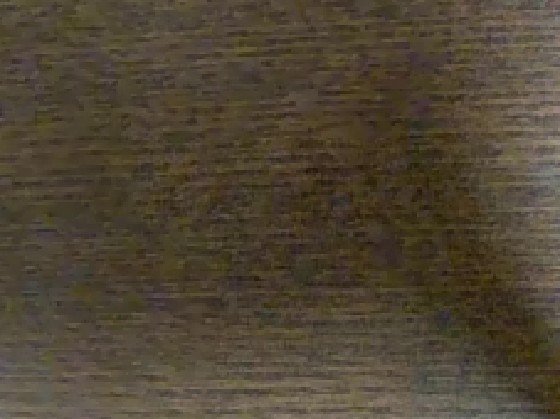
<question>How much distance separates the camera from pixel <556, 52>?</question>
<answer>Depth: 9.8 cm.</answer>
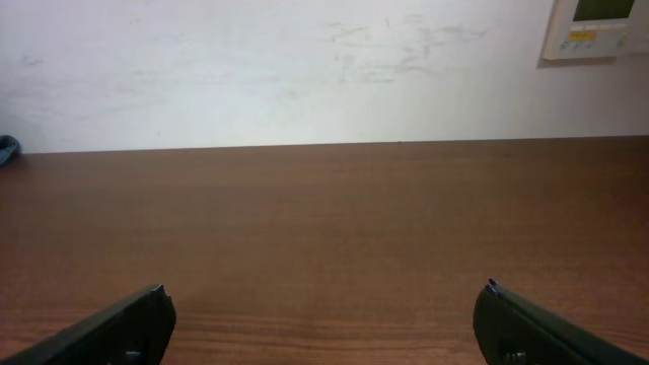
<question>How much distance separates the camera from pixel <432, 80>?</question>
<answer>Depth: 56.3 cm.</answer>
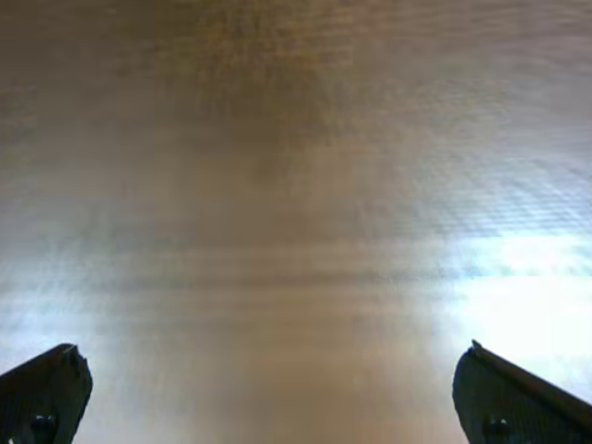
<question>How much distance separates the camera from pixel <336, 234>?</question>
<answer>Depth: 15.4 cm.</answer>
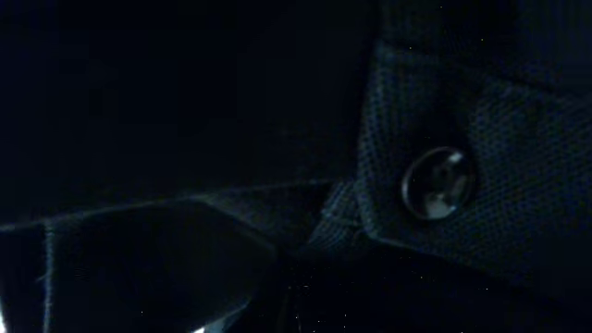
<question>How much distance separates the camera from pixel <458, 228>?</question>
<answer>Depth: 8.1 cm.</answer>
